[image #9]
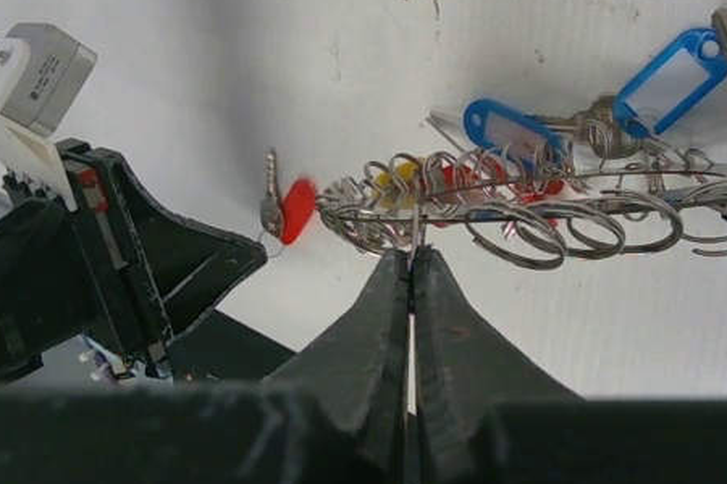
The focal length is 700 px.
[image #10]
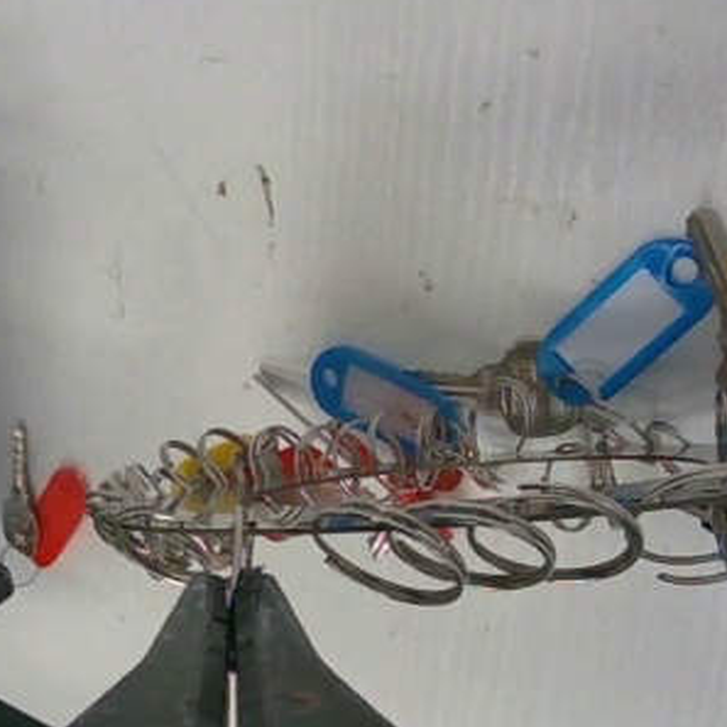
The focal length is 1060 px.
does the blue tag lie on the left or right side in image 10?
Right
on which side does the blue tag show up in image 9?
Right
